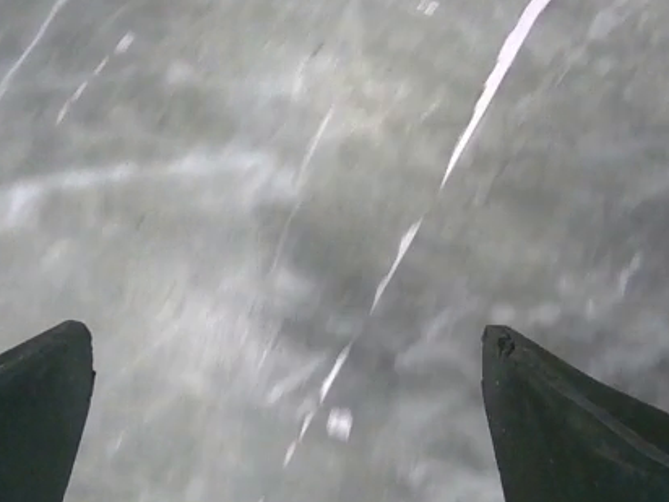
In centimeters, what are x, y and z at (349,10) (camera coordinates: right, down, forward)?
(0.4, -6.5, 19.1)

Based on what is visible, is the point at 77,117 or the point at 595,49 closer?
the point at 595,49

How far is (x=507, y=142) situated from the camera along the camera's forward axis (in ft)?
0.611

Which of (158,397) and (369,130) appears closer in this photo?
(369,130)

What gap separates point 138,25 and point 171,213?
2.19 inches

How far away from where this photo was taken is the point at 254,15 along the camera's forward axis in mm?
196

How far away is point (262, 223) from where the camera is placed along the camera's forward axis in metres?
0.203

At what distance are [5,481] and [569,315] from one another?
0.141 m

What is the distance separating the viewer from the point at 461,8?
18.4 cm

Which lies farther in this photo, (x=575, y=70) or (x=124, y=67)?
(x=124, y=67)

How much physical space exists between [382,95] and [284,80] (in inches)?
1.09

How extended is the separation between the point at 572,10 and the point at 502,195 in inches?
1.94

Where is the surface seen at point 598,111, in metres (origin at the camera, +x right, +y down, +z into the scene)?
(0.067, -0.035, 0.181)

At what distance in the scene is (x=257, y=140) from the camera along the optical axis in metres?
0.201

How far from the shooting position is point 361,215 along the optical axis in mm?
197

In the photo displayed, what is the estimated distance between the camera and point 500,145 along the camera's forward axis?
187 mm

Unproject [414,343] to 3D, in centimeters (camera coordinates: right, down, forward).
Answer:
(2.2, 2.6, 19.8)

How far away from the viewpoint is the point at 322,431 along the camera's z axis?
0.681 feet

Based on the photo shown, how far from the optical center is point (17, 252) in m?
0.222

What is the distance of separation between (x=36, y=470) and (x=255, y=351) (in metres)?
0.095

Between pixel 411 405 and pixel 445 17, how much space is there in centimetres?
10.6
